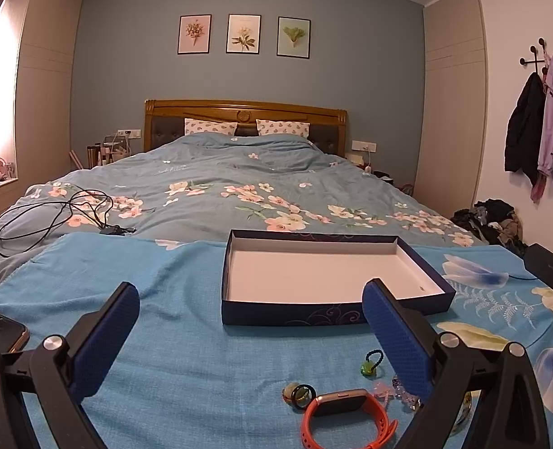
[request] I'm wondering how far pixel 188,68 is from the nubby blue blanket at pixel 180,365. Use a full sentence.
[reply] The straight-line distance between the nubby blue blanket at pixel 180,365 and pixel 188,68 is 2527mm.
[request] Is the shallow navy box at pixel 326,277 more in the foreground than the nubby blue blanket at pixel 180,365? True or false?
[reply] false
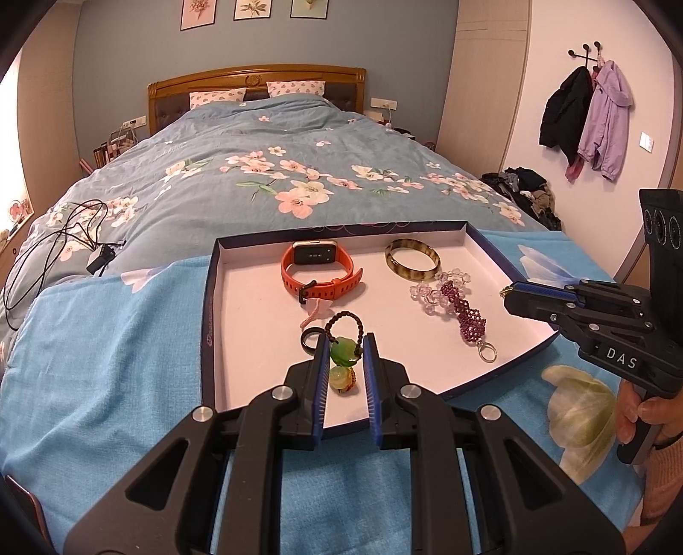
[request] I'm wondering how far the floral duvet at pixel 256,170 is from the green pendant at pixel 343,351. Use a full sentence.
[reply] The straight-line distance between the green pendant at pixel 343,351 and the floral duvet at pixel 256,170 is 547mm.
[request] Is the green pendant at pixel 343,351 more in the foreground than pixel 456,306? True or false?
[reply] true
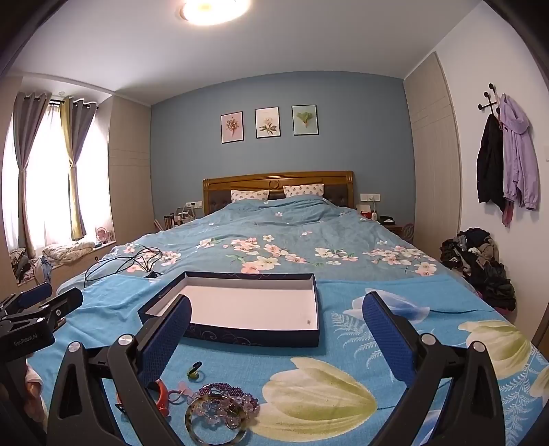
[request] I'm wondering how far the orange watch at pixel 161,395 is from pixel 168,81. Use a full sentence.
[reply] The straight-line distance between pixel 168,81 and the orange watch at pixel 161,395 is 2994mm.
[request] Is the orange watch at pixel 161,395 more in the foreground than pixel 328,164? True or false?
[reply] true
